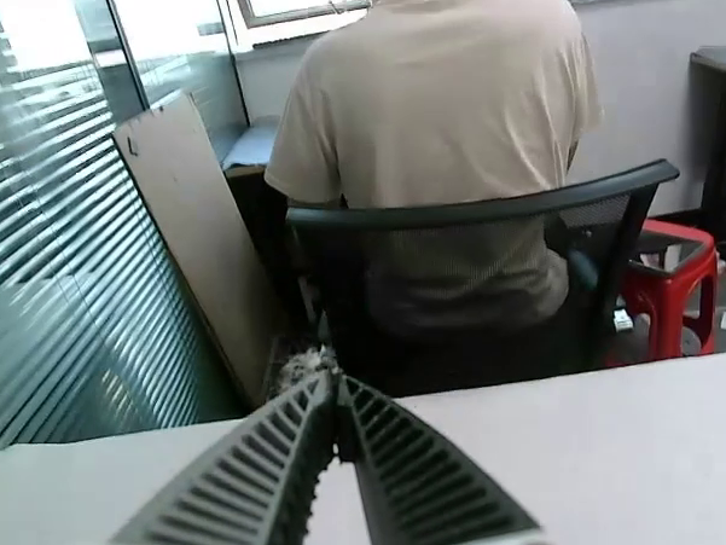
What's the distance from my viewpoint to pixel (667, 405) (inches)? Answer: 19.4
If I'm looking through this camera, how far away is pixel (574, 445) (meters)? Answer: 0.482
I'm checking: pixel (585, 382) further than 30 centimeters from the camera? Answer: yes
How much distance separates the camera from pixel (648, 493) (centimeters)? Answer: 42.8
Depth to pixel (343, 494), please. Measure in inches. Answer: 19.6
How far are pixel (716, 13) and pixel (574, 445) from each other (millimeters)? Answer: 2023
